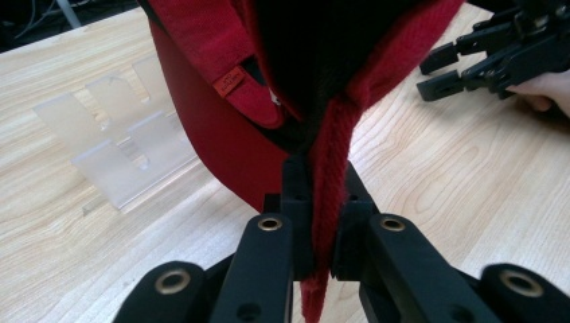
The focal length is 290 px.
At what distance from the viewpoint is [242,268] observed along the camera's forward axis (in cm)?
5.9

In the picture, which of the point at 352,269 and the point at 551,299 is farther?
the point at 352,269

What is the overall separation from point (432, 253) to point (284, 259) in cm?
3.2

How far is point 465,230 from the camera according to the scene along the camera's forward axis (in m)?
0.273

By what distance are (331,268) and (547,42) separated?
345 millimetres

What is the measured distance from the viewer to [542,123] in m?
0.361

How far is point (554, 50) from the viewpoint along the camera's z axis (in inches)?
11.24

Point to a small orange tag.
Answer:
(230, 84)

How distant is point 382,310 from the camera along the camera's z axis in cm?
7.1

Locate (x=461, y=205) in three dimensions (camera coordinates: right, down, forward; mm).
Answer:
(177, 44, 291)

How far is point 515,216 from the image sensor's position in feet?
0.923

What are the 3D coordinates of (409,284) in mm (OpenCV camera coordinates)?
(23, 23, 55)

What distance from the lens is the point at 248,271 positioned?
2.27 inches

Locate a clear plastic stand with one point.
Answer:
(117, 151)

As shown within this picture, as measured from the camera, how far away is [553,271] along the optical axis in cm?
24.7

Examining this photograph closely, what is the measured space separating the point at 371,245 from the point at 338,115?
0.034 m

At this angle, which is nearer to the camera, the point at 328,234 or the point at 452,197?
the point at 328,234

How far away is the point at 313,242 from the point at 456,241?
0.790 feet

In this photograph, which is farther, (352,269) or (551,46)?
(551,46)
